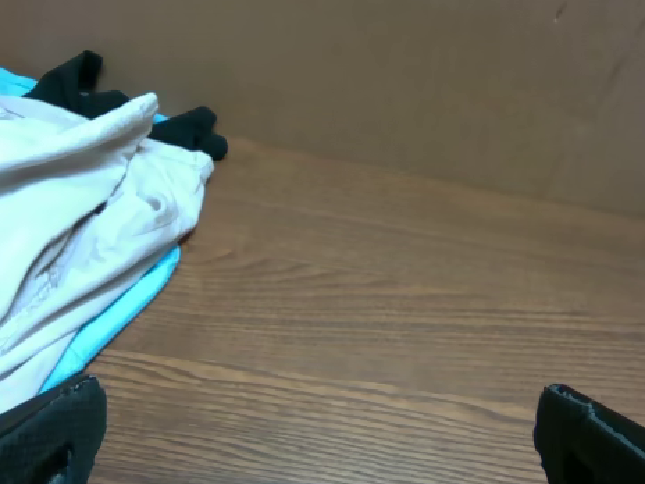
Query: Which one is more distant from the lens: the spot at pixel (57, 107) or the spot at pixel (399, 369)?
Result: The spot at pixel (57, 107)
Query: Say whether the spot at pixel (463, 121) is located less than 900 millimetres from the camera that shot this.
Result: Yes
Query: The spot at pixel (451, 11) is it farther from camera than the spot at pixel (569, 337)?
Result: Yes
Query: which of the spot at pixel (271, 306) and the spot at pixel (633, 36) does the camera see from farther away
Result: The spot at pixel (633, 36)
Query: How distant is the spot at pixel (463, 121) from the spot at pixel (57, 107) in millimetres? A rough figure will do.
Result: Approximately 468 millimetres
